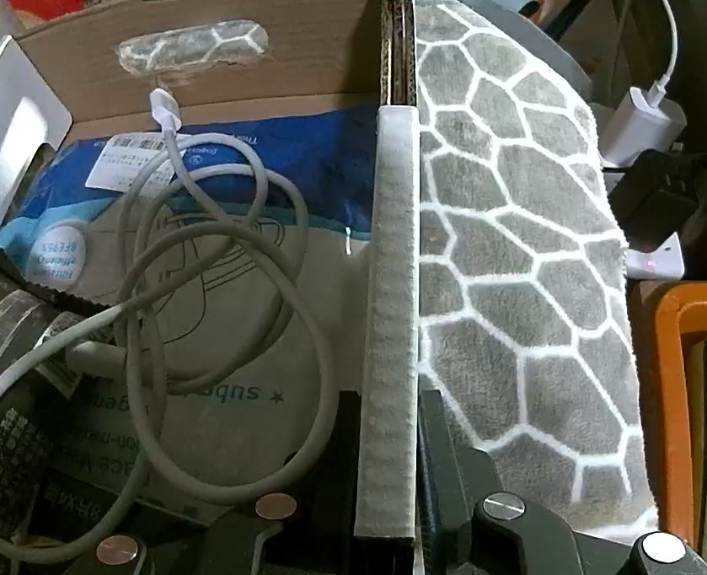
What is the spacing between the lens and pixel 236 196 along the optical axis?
0.172m

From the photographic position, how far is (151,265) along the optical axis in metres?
0.160

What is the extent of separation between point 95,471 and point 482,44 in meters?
0.237

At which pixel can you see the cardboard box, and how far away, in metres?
[222,51], 0.194 metres

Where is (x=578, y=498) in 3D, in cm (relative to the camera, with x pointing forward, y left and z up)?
(13.1, -6.4, -6.2)

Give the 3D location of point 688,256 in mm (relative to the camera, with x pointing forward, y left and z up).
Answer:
(358, -270, 23)

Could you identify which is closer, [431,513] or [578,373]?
[431,513]

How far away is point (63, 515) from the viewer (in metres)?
0.128

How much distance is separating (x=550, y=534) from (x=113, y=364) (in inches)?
4.60

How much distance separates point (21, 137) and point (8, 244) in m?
0.060

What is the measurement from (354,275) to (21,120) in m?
0.173

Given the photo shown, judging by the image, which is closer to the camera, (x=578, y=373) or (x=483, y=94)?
(x=578, y=373)

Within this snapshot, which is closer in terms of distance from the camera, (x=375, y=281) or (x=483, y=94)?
(x=375, y=281)

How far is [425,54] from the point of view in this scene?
0.219 m

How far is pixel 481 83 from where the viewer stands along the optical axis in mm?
210

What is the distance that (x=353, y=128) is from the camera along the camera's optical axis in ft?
0.610

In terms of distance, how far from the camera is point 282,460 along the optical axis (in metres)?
0.138

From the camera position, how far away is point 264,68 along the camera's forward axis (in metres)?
0.201
